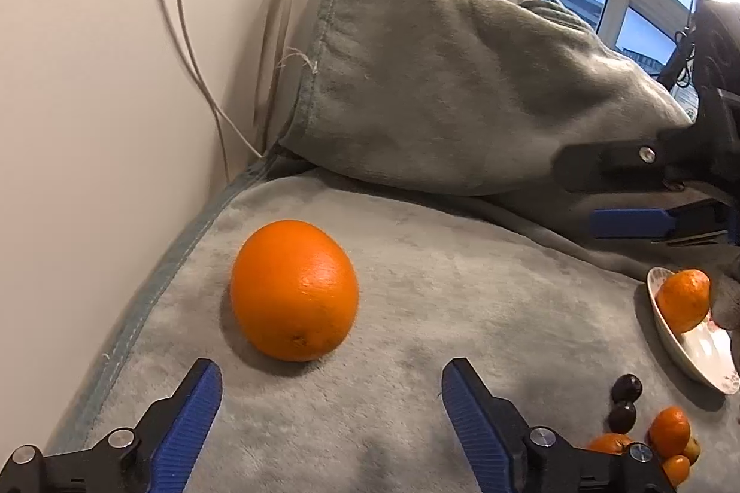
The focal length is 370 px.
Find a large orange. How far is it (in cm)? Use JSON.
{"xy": [294, 291], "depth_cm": 15.7}
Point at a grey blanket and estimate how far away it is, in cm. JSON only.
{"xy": [399, 468], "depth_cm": 14.8}
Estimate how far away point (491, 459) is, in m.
0.07
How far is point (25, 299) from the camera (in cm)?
10.1
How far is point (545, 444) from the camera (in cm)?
6.8
